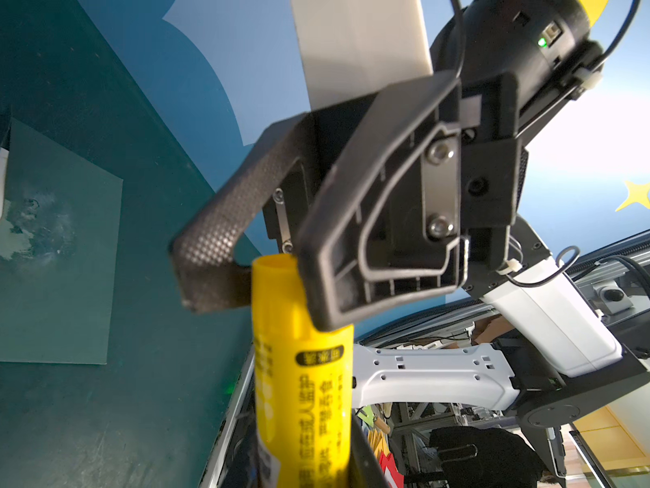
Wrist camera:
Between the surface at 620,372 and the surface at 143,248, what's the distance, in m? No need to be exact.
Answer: 0.53
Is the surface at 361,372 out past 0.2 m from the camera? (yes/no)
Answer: Yes.
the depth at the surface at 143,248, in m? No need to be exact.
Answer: 0.31
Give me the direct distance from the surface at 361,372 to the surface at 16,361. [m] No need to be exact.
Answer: 0.32
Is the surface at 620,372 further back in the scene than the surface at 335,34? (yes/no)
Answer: Yes.
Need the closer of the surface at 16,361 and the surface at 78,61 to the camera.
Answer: surface at 16,361
